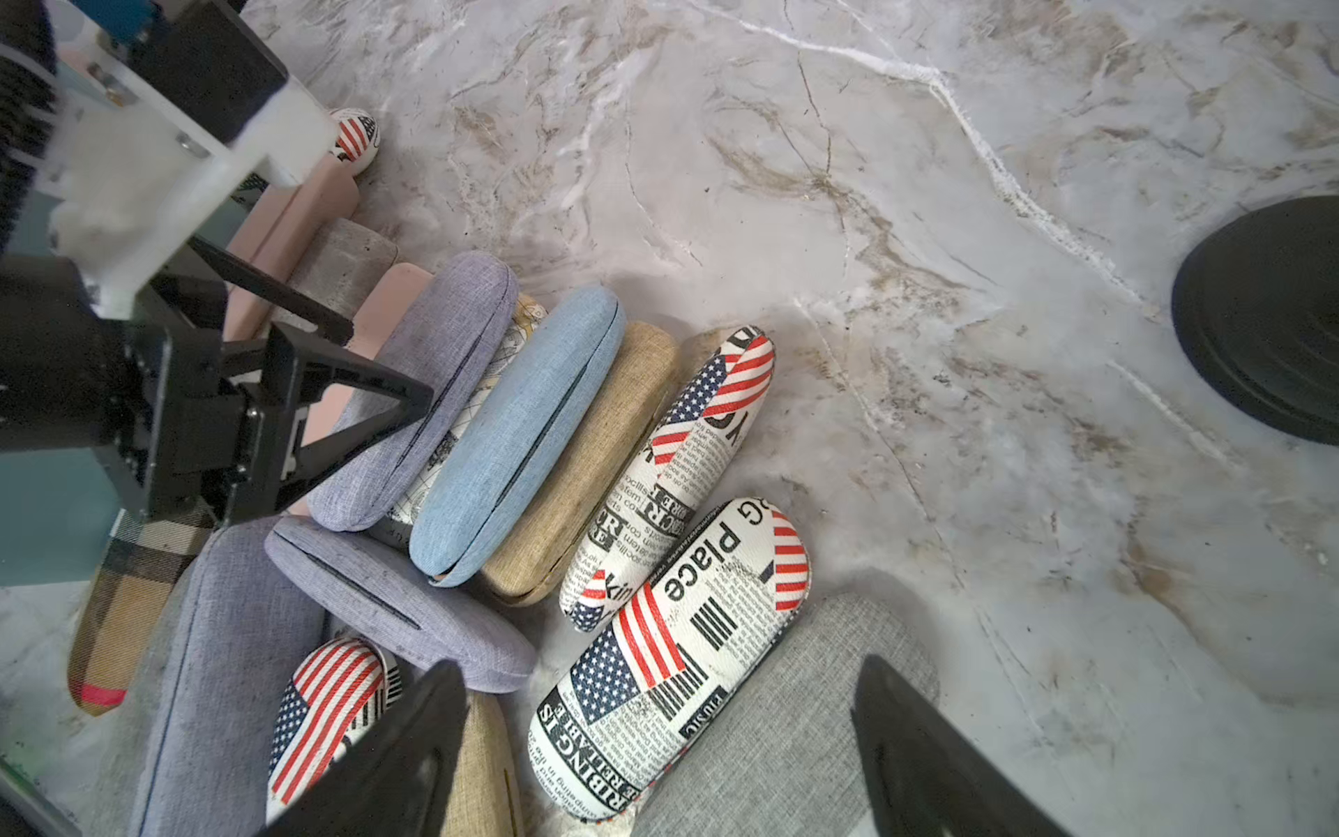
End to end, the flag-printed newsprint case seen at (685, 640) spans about 15.9 cm.
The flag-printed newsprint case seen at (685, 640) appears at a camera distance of 21.2 cm.
